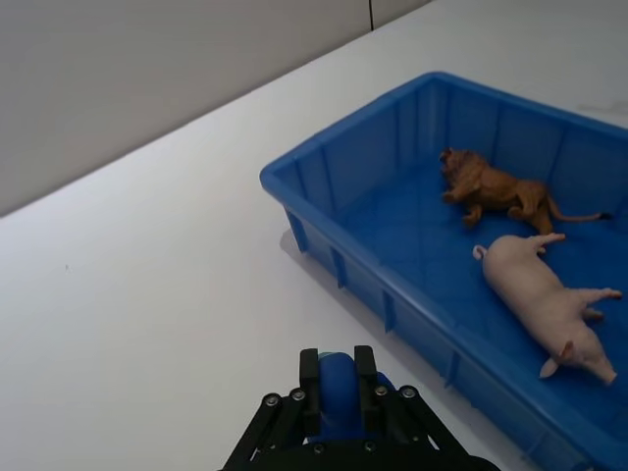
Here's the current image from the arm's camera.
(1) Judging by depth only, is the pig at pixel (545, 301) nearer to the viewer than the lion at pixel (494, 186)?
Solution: yes
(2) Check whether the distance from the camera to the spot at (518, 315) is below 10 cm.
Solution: no
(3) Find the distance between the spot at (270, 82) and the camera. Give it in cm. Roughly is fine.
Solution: Roughly 50 cm from the viewpoint.
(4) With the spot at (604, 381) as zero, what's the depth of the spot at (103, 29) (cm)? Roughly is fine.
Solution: About 18 cm further away.
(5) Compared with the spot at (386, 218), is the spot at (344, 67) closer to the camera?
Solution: no
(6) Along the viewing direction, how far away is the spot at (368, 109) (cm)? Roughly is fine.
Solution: Close to 28 cm.
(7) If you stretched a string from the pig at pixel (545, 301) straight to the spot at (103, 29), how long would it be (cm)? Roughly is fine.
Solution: They're about 43 cm apart.
